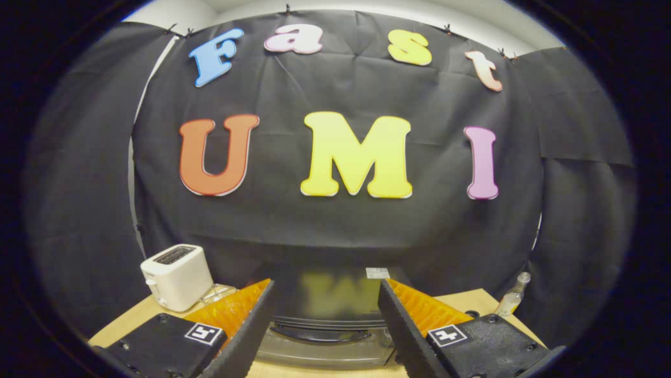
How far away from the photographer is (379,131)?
65.0 centimetres

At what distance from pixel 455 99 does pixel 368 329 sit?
0.867 metres

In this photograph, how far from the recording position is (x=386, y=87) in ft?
2.157

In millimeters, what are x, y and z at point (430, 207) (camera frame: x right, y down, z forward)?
(305, 64, 625)

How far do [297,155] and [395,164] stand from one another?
303mm

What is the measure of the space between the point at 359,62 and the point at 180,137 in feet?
2.410

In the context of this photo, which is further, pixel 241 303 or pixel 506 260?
pixel 506 260

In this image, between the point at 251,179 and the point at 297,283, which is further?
the point at 251,179

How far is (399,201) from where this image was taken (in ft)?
2.063

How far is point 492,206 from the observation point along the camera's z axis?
62.8cm

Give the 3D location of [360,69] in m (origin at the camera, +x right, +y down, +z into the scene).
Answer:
(0.093, -0.510, 0.653)

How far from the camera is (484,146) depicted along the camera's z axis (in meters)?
0.627

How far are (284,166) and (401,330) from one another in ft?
1.959

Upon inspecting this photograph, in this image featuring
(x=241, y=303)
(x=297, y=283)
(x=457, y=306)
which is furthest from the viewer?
(x=457, y=306)

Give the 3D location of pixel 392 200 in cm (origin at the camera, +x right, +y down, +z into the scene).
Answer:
(17.3, 4.0, 62.9)

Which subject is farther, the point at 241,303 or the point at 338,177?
the point at 338,177

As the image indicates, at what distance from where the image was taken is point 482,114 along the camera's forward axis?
0.643 metres

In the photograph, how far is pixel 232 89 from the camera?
625mm

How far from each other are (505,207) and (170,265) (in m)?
1.132

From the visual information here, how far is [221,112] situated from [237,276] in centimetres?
65.5

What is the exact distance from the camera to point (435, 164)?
0.640 metres

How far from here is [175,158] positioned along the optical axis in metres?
0.599

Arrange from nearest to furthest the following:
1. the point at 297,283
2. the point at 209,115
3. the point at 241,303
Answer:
the point at 241,303 < the point at 297,283 < the point at 209,115
